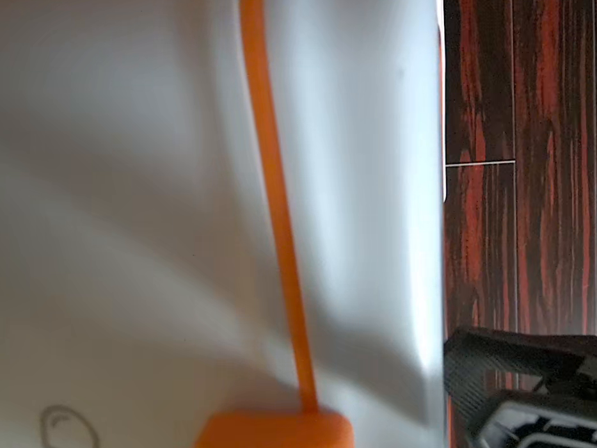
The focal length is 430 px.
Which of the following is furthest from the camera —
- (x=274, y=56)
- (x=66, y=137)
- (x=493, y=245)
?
(x=493, y=245)

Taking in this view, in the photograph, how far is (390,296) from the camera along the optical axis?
0.258ft

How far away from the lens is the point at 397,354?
0.265ft

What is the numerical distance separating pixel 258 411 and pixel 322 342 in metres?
0.022

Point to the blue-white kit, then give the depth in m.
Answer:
(9, 167), 0.097 m

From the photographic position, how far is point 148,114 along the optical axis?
0.080 meters

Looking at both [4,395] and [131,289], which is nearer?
[131,289]

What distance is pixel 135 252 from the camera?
92mm

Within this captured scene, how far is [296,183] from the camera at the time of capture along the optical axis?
73 mm

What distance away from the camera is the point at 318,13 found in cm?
6.7

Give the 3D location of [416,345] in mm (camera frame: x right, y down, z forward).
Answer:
(23, 22, 80)

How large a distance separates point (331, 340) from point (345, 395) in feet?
0.039

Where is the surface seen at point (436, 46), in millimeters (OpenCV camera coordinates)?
(24, -28, 73)

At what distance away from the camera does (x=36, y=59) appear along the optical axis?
87 mm

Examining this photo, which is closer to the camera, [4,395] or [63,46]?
[63,46]

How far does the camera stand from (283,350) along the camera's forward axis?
0.280 ft

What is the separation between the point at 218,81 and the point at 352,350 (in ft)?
0.165
